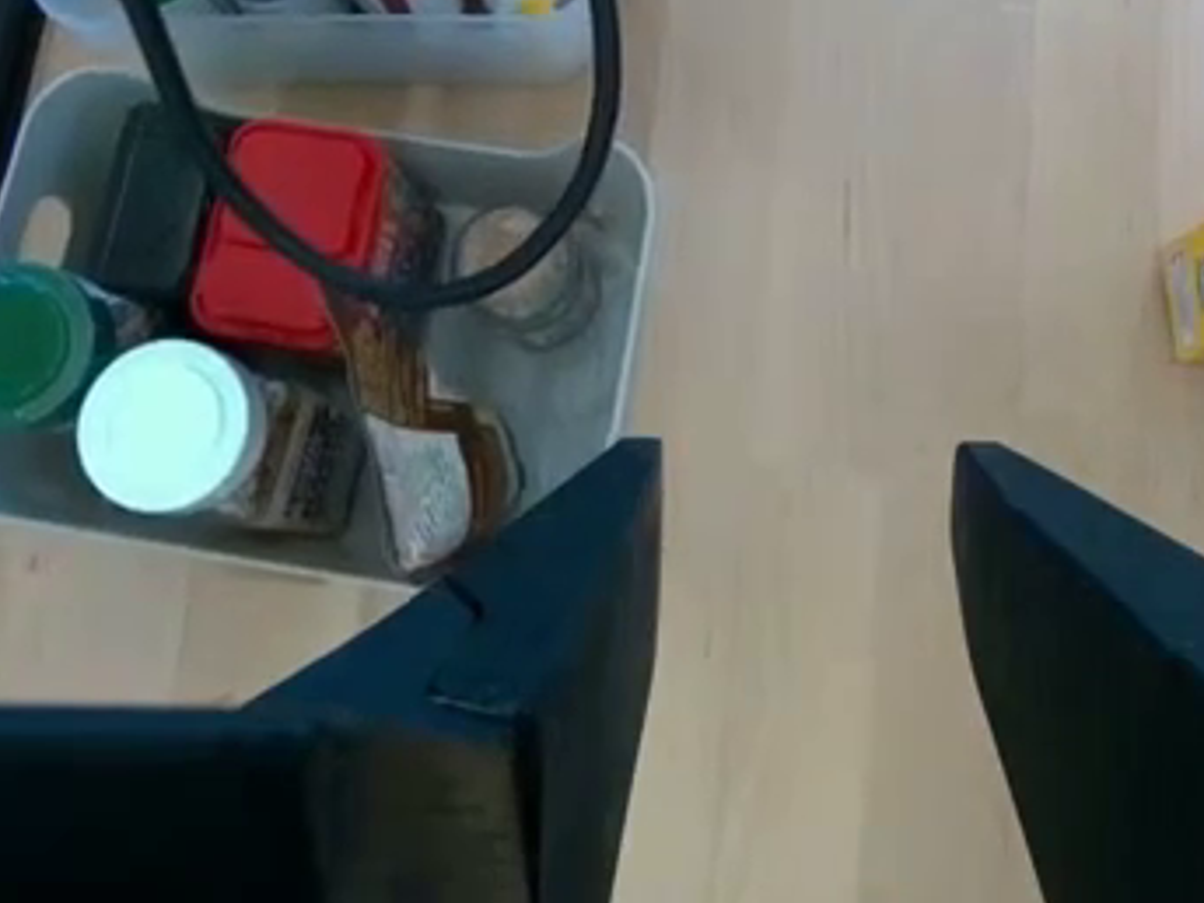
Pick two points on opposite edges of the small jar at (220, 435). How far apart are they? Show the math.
Actual size: about 3.8 cm
Endpoints: (209, 511), (231, 362)
Size in pixels = sqrt((231 - 209)^2 + (511 - 362)^2) = 151 px
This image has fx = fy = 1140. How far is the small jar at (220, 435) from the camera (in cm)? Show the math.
Distance from the camera = focal length * actual size / size in pixels = 1140 * 3.8 / 151 = 28.7 cm
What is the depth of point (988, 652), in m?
0.094
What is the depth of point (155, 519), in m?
0.348
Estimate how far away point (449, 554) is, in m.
0.335
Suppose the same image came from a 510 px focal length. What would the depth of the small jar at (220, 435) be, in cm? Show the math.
Distance from the camera = focal length * actual size / size in pixels = 510 * 3.8 / 151 = 12.8 cm
